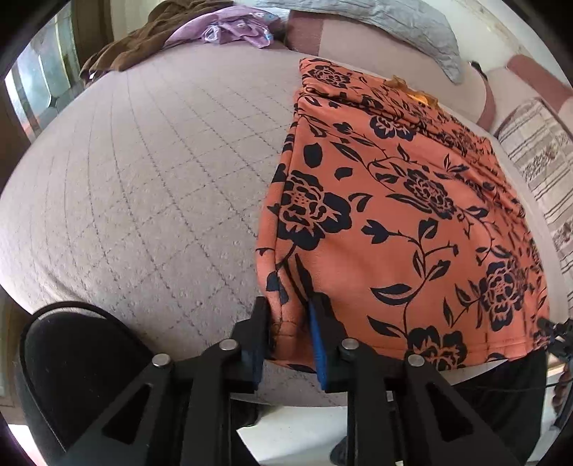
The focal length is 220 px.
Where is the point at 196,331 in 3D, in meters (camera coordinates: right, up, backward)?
(-0.056, -0.054, -0.124)

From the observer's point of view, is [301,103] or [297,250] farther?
[301,103]

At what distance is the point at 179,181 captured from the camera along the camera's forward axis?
0.169 metres

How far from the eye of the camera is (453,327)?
135 millimetres

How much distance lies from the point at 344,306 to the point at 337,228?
58 millimetres

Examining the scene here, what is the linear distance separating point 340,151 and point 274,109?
106mm

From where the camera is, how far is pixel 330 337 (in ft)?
0.272

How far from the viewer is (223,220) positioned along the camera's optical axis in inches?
6.17

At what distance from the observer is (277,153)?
0.647 ft

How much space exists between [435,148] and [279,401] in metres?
0.334

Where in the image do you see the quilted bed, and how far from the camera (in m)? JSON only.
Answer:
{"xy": [150, 186], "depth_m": 0.164}

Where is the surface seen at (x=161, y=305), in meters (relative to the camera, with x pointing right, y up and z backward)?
(-0.083, -0.039, -0.127)

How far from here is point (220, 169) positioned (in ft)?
0.588

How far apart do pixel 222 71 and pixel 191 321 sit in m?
0.395

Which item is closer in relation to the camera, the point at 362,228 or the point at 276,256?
the point at 276,256

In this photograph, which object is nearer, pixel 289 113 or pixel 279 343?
pixel 279 343

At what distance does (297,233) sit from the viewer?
15.2 centimetres

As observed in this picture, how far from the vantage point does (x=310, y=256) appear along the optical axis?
0.145 metres
